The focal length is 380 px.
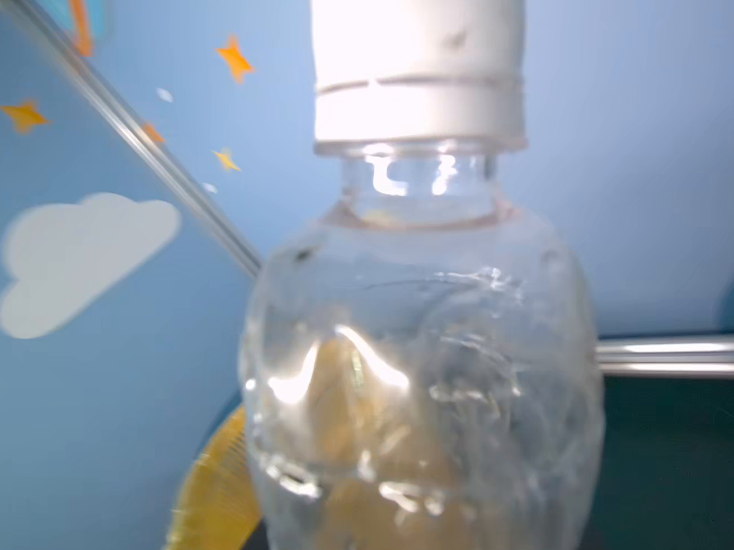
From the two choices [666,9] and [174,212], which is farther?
[174,212]

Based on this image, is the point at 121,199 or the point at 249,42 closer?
the point at 249,42

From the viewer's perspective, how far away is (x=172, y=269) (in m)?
0.79

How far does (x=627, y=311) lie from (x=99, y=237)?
0.85 m

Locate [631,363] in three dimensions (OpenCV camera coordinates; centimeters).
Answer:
(32.8, 10.2, 43.4)

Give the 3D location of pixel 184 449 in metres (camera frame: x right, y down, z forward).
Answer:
(-0.334, 0.303, 0.754)

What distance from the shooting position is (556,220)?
1.357ft

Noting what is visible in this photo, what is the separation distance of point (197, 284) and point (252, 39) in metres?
0.48

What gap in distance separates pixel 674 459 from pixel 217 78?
74.4 cm

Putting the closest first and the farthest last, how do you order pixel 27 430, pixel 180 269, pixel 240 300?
1. pixel 27 430
2. pixel 180 269
3. pixel 240 300

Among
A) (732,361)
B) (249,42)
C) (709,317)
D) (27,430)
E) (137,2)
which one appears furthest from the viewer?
(27,430)

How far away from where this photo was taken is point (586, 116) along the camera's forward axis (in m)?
0.33

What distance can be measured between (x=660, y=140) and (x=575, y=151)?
0.07m

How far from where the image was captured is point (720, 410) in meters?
0.40

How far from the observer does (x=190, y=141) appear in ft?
2.30

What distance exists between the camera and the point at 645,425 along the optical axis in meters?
0.45

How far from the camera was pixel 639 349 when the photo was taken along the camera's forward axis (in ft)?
1.40

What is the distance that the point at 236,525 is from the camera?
0.43 metres

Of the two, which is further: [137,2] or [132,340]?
[132,340]

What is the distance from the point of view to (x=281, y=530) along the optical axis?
0.06 m

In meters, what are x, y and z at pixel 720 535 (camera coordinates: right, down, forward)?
(0.343, 0.238, 0.336)

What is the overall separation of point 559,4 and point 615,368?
1.274 ft

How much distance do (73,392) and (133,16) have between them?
21.75 inches
